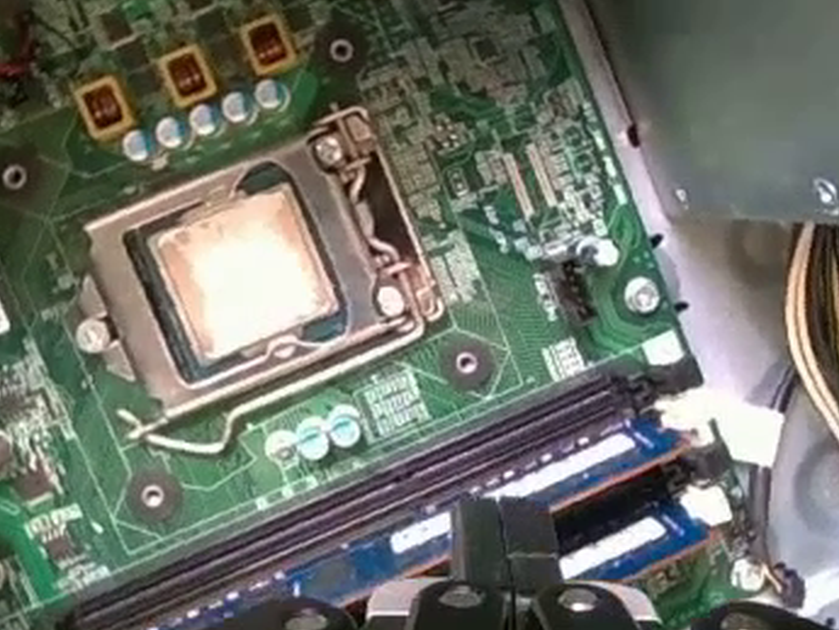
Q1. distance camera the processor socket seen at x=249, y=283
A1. About 207 millimeters.

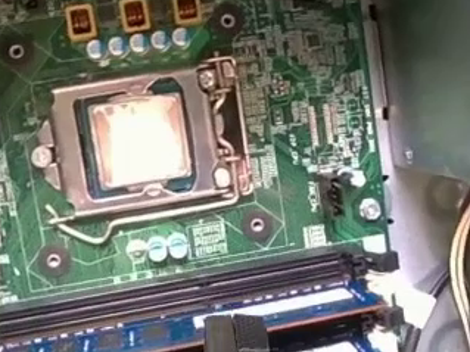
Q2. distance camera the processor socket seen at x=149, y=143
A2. About 206 millimeters.

